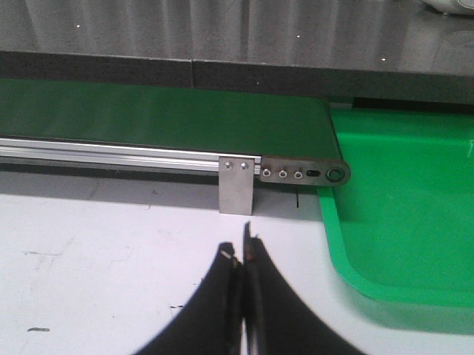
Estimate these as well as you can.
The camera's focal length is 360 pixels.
Query: What is the forward (approach-axis) distance from the jaw tips to the green bin near <407, 214>? Answer in millimeters.
Result: 238
Query: What lateral correction lines the TCP up with the green bin near <407, 214>? Answer in millimeters. Use signs: + is left.
Result: -172
